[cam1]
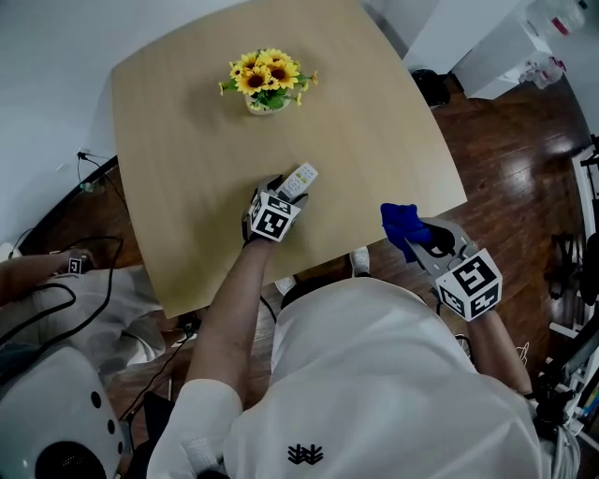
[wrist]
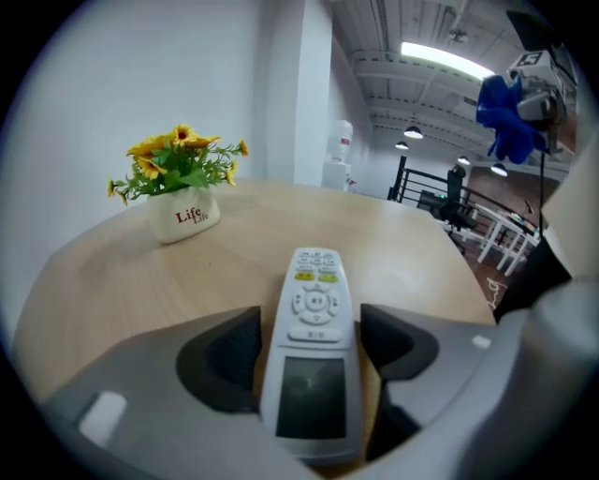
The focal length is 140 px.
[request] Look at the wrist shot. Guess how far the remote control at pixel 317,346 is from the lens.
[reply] about 6.2 centimetres
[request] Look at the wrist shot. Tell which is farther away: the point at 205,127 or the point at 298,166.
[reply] the point at 298,166
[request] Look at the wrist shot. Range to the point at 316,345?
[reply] about 6.3 centimetres
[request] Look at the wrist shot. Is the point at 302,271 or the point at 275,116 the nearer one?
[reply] the point at 302,271
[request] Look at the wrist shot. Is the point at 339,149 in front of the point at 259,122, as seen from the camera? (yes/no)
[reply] no
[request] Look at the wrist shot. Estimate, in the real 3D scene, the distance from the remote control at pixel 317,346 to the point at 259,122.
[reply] about 107.2 centimetres
